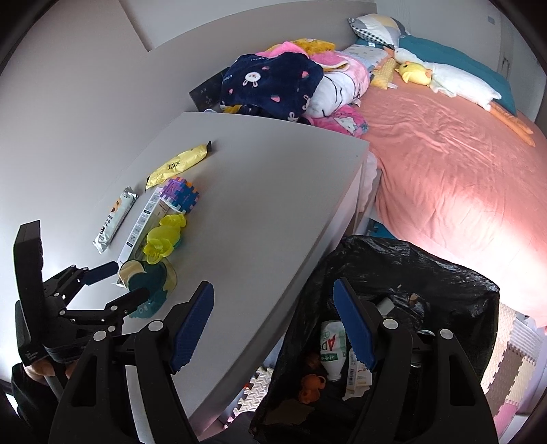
Along the camera's optical axis, how much farther is the white bottle @ (332, 348) than the black trash bag @ (427, 273)?
[A] 53 mm
[B] 111 mm
[B] 111 mm
depth of point (151, 183)
[A] 601 mm
[B] 179 mm
[C] 97 mm
[D] 328 mm
[D] 328 mm
Where along the depth axis is point (421, 250), counting from the camera?
[A] 260 mm
[B] 141 mm
[A] 260 mm
Quick one: depth of point (214, 199)?
[A] 287 mm
[B] 162 mm
[C] 91 mm
[D] 52 mm
[A] 287 mm
distance from camera to point (192, 76)?
[A] 245 mm
[B] 443 mm
[B] 443 mm
